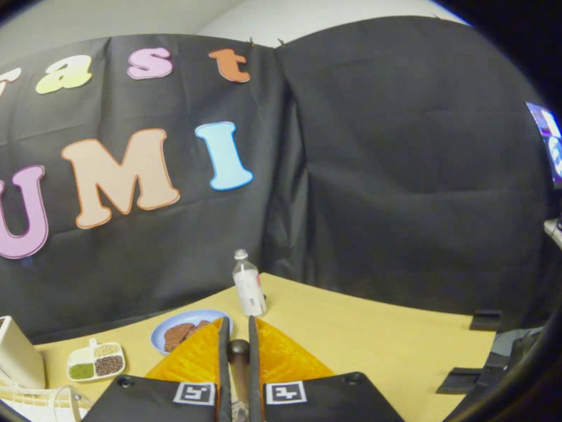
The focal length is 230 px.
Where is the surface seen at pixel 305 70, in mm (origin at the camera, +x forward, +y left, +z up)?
(990, -162, 832)

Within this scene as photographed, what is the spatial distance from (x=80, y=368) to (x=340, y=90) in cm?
141.0

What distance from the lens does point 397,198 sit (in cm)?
84.7

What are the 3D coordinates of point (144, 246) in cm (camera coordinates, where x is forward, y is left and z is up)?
(64.9, 43.7, -12.6)

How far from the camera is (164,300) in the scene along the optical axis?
0.670 m

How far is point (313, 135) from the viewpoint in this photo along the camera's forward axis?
1.066 m

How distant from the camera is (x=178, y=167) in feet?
2.450

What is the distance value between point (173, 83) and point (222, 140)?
358 mm

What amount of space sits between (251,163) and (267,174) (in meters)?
0.083

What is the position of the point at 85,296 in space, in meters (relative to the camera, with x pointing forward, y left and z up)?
(0.488, 0.603, -0.299)

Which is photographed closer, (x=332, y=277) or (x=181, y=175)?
(x=181, y=175)

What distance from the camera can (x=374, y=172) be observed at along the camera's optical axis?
901mm

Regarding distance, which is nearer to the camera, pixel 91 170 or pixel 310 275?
pixel 91 170

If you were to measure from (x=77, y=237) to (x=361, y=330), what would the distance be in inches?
31.81

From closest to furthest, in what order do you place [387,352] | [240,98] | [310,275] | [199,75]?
[387,352] < [199,75] < [240,98] < [310,275]

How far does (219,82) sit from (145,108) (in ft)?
1.265

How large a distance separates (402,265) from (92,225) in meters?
1.149

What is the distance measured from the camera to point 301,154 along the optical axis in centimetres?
110.8

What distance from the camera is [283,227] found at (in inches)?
40.71

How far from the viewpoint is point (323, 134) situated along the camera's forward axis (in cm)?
102.3

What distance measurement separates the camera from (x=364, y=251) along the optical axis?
3.215 feet

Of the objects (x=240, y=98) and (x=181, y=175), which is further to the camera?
(x=240, y=98)

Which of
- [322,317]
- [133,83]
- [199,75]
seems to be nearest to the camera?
[322,317]
